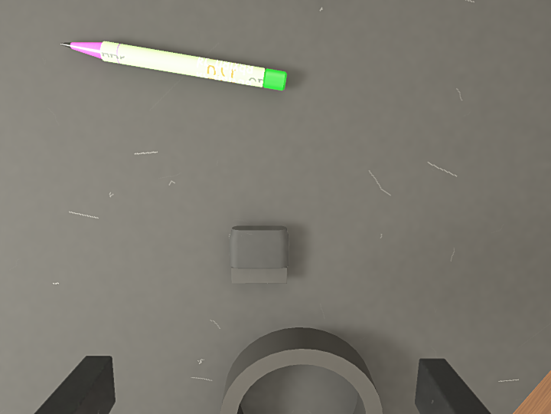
The camera depth at the pen @ <184, 64> is 20.4 cm.
Of point <37, 8> and point <482, 400>, the one with the larger depth is point <482, 400>.
Measured from the camera, point <162, 54> is 20.3 cm away.
Going straight from point <37, 8> to the pen @ <184, 64> covers 8.3 cm.
